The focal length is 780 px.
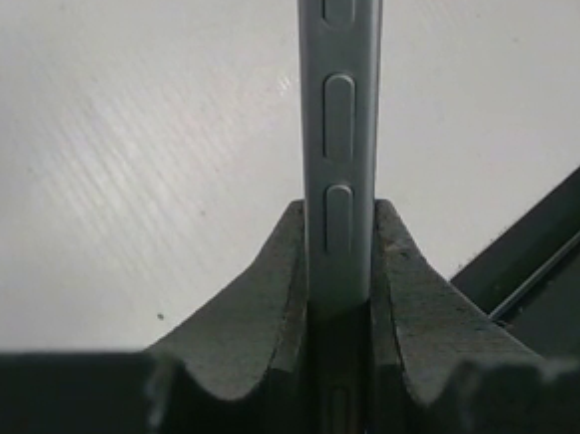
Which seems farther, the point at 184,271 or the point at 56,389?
the point at 184,271

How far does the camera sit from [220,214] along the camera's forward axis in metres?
0.358

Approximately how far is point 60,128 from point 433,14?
204 mm

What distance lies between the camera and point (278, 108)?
1.223ft

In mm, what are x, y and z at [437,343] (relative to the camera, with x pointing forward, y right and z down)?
(82, 15, 13)

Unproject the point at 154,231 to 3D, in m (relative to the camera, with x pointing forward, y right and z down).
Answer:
(0.346, -0.058, 0.006)

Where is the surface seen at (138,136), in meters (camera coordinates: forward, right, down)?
(0.345, -0.066, -0.036)

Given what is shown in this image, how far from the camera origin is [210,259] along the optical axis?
0.355m

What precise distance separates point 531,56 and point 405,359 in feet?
1.308

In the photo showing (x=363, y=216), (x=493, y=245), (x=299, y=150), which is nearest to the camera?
(x=363, y=216)

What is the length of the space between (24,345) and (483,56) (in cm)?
27.3

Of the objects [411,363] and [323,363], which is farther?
[323,363]

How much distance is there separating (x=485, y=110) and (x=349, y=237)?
1.128 ft

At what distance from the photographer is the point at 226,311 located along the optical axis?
0.311 ft

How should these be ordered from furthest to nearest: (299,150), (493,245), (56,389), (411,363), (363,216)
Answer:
(493,245) > (299,150) > (363,216) > (411,363) > (56,389)

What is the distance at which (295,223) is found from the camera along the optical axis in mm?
128

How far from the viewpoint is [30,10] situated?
32.9 cm

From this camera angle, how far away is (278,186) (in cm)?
37.1

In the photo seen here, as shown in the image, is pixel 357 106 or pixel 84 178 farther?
pixel 84 178

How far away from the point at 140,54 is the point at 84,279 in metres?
0.100

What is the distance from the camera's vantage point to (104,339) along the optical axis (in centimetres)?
33.5

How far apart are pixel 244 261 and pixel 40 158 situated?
0.324 ft

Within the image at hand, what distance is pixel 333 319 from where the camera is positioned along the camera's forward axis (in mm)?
108
